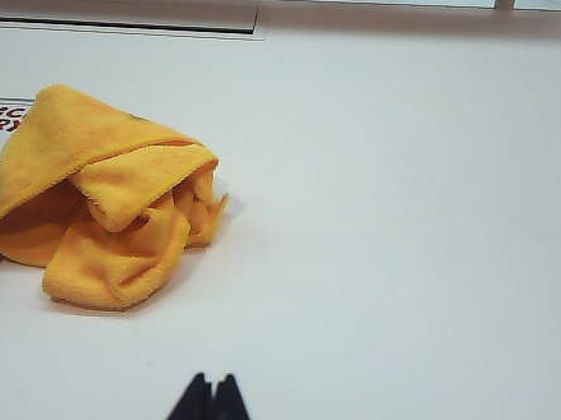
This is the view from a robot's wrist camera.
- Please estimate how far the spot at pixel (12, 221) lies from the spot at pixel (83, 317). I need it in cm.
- Best guess: 7.5 cm.
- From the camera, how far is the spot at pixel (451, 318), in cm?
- 29.9 cm.
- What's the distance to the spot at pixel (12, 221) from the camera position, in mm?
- Around 318 mm.
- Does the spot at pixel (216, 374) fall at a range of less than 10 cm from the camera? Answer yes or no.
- no
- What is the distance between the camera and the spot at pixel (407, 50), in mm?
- 610 mm.
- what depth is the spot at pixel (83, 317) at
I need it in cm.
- Approximately 28.8 cm.
